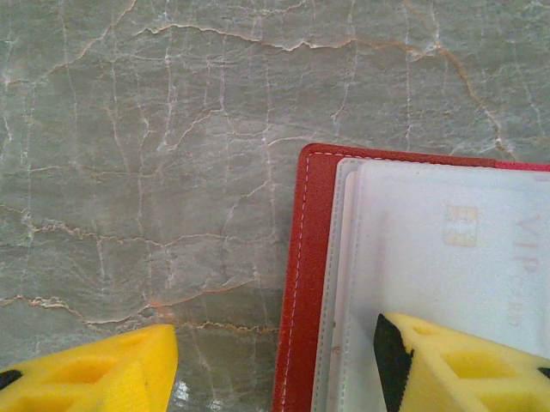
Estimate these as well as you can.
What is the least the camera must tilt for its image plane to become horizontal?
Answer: around 8 degrees
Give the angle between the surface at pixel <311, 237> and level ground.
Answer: around 9 degrees
